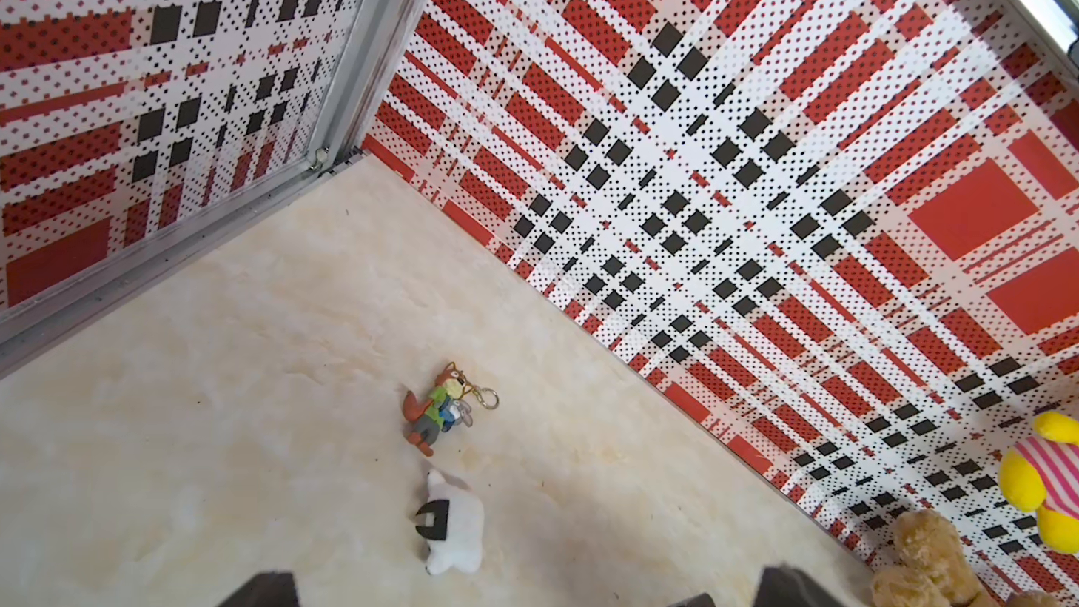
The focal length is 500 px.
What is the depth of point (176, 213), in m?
0.414
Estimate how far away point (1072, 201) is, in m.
0.430
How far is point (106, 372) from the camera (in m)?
0.288
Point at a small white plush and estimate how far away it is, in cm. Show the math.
Position in the image: (451, 527)
Edges: (424, 522), (482, 523)
Size in pixels = √((482 − 424)² + (523 − 522)²) = 58 px
Physical size ≈ 4.0 cm
Depth = focal length × physical size ÷ size in pixels = 500 × 4.0 ÷ 58 = 34.5 cm
